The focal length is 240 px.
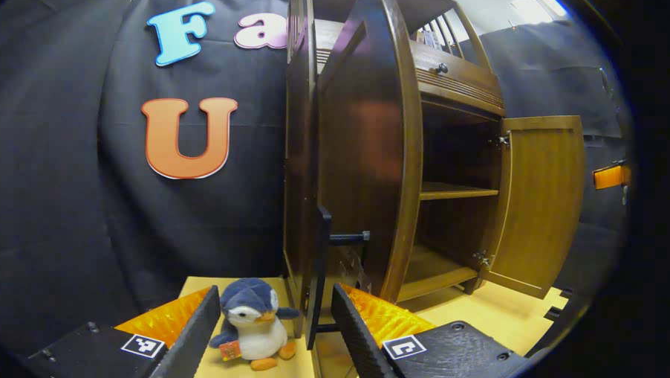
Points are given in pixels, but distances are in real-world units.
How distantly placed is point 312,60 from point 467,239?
0.71m

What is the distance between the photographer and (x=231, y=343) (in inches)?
11.07

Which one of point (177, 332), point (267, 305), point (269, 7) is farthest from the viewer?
point (269, 7)

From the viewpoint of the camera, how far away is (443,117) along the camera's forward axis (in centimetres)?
59.0

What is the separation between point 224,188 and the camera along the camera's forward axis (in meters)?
0.70

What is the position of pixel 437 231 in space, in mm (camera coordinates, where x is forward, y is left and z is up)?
(826, -394, -175)

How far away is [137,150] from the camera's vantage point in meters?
0.55

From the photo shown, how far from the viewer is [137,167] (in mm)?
556

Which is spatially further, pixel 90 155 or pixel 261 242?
pixel 261 242

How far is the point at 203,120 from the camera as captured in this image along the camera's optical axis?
0.65 meters

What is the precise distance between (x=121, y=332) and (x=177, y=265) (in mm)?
798

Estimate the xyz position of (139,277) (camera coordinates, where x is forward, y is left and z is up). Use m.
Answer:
(0.584, 0.683, -0.384)

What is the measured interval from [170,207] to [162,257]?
215 mm

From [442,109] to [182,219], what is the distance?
0.83m

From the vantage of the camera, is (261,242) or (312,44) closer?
(312,44)

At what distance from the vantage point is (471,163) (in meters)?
0.66

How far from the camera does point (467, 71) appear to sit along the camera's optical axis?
18.31 inches

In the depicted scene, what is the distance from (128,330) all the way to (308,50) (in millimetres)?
448

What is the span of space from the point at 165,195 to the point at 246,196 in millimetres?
273

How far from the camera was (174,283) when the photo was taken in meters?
0.66

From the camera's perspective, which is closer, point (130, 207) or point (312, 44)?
point (312, 44)

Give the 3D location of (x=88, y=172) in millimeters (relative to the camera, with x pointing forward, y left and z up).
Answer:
(407, 709, 54)

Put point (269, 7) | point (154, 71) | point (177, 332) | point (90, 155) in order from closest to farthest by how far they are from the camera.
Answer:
point (177, 332), point (90, 155), point (154, 71), point (269, 7)
